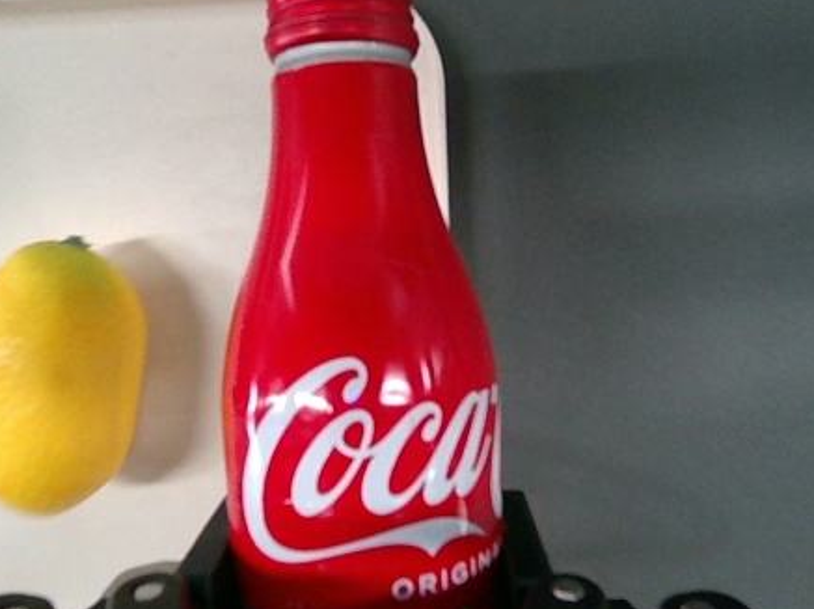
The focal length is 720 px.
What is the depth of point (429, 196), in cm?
12.3
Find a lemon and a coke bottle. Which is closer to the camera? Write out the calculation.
Lemon: pixel (49, 377), depth: about 19.3 cm
Coke bottle: pixel (362, 352), depth: about 11.0 cm
Compare the depths: 11.0 < 19.3
Answer: coke bottle
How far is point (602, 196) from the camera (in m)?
0.231
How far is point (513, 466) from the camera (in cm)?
24.2
